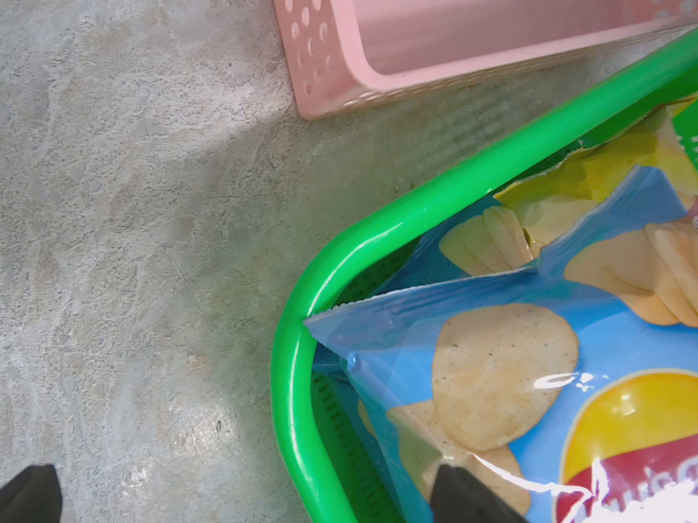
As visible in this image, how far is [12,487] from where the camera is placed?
70mm

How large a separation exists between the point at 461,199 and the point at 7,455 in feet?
0.81

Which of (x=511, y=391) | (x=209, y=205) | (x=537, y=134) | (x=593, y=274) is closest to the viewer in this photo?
(x=511, y=391)

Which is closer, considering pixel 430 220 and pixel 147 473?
pixel 430 220

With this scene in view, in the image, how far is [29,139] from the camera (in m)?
0.17

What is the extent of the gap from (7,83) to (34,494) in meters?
0.20

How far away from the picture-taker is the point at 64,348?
188mm

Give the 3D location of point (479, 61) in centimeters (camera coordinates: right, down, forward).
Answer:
(5.7, -8.8, 20.8)

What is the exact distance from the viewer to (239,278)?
0.770 feet

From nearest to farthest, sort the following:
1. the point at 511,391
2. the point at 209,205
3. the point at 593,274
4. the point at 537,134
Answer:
the point at 511,391, the point at 593,274, the point at 537,134, the point at 209,205

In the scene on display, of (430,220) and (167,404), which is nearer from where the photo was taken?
(430,220)

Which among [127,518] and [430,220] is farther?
[127,518]

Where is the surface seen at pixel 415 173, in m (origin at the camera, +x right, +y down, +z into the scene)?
(0.041, -0.056, 0.293)

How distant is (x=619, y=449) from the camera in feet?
0.53

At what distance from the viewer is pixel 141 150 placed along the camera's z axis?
0.20m

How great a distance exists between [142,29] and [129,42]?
0.035 ft

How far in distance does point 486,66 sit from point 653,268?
0.10m

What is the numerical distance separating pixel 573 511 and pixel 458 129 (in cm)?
22.2

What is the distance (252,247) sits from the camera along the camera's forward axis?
238 millimetres

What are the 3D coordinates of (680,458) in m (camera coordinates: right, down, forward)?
(0.104, 0.060, 0.166)

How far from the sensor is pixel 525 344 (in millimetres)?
154

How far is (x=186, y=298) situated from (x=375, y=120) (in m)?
0.16

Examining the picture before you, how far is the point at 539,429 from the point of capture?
0.15 metres
